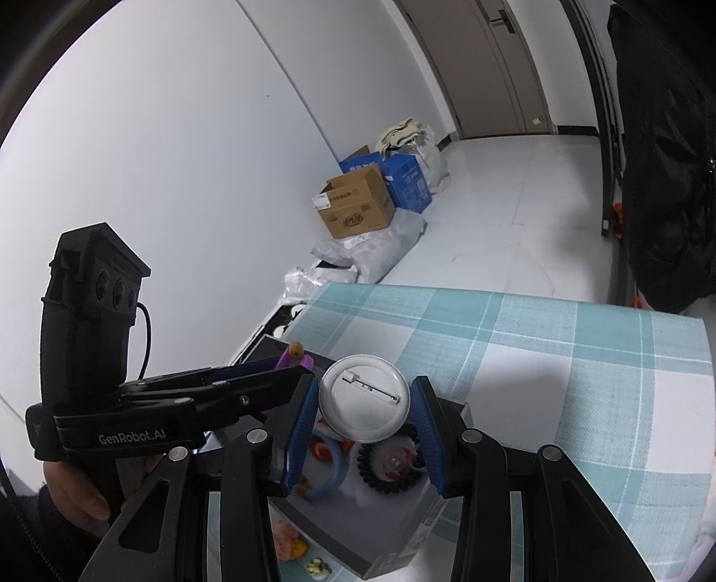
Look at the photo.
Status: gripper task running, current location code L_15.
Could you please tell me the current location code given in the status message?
L_15
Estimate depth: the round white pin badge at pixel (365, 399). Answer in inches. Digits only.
4.6
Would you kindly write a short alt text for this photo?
A black gripper holds a round white object above an open box beside a checked tablecloth.
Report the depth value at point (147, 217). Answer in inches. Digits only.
25.2
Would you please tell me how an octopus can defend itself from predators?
An octopus can squirt a cloud of ink to confuse predators while it escapes.
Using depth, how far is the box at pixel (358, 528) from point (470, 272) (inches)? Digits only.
33.8
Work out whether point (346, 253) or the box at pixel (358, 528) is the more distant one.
point (346, 253)
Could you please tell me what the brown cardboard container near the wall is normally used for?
Storing or shipping items
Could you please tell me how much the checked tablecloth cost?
I can't tell from the photo
